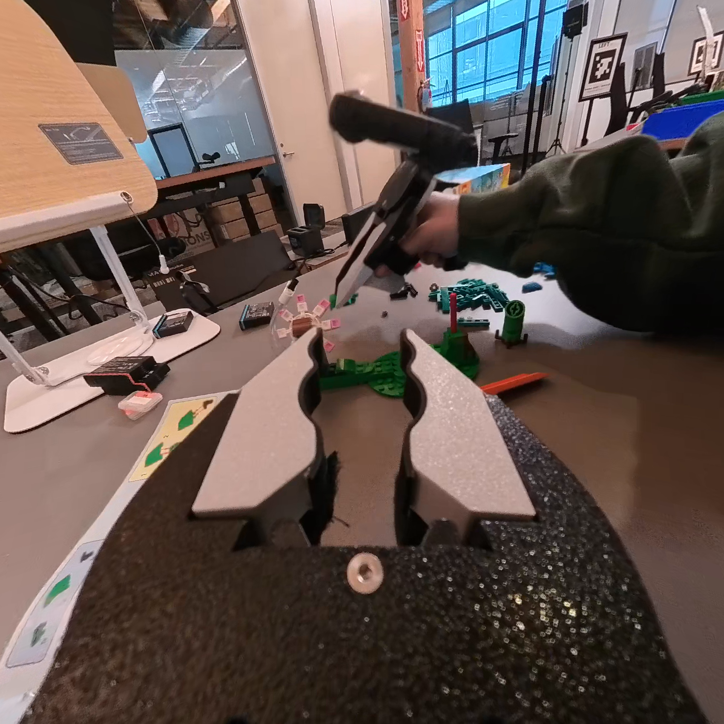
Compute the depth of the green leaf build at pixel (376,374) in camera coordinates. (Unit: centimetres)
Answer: Maybe 26.1 centimetres.
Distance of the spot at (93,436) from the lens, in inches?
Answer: The spot at (93,436) sits about 10.7 inches away.
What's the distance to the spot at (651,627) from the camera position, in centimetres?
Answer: Somewhere near 4.7 centimetres.
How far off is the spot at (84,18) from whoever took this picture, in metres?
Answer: I'd estimate 1.002 metres.
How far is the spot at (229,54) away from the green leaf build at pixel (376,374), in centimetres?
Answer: roughly 459.0 centimetres
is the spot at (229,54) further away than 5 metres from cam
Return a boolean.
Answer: False
